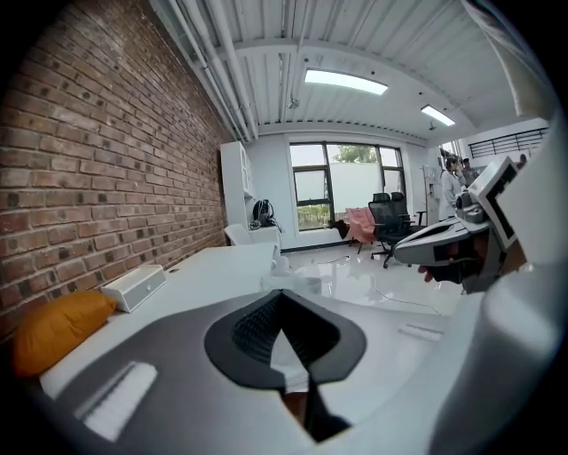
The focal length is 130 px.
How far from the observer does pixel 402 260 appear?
0.143 m

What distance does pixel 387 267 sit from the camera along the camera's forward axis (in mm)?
1662

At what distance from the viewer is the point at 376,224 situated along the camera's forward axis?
195.2cm

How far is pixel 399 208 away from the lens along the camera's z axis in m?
2.079

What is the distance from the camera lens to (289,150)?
9.100 ft

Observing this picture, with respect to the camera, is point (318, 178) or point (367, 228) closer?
point (367, 228)

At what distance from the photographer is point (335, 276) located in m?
1.744

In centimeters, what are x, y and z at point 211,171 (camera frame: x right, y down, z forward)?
(-77.0, -62.1, 135.0)

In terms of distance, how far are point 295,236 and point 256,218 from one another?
1252 millimetres

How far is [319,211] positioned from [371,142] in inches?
101.52

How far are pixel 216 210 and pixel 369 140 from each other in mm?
4112

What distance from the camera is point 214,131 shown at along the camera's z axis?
1.410m

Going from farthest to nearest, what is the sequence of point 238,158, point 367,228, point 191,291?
point 367,228 → point 238,158 → point 191,291

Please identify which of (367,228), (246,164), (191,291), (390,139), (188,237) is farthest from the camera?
(390,139)

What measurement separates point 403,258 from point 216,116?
2.326m

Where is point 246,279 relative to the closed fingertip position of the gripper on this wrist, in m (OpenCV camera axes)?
(-0.145, 0.160, 0.399)

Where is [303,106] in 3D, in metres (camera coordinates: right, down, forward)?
(0.453, -2.310, 2.050)

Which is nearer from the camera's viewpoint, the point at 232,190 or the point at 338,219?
the point at 232,190

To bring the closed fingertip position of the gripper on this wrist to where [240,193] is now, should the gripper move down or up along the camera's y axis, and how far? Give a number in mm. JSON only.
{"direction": "up", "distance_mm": 450}

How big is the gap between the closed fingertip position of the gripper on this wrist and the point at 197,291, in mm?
477

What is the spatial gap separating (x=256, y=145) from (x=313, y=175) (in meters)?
1.505

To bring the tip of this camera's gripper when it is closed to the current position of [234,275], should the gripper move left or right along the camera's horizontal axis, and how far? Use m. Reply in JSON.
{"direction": "left", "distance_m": 0.209}

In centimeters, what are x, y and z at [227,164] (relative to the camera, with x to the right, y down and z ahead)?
(-64.4, -75.3, 149.7)

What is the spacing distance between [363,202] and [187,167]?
3788 mm

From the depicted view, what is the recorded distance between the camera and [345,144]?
10.043ft

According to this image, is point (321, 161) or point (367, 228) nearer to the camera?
point (367, 228)

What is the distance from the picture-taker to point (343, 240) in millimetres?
3034
